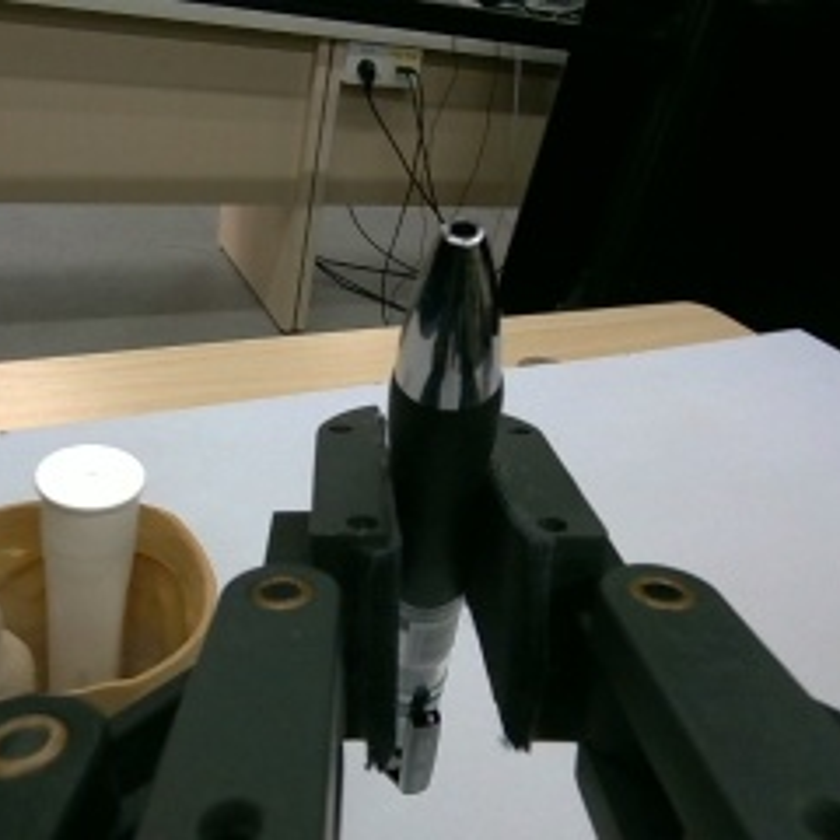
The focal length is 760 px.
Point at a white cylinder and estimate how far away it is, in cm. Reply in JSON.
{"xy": [89, 477], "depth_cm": 19.0}
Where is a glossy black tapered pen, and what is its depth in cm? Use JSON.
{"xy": [446, 393], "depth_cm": 8.4}
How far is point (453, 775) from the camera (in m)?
0.25
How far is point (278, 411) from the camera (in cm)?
40.5
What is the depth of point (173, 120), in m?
1.48
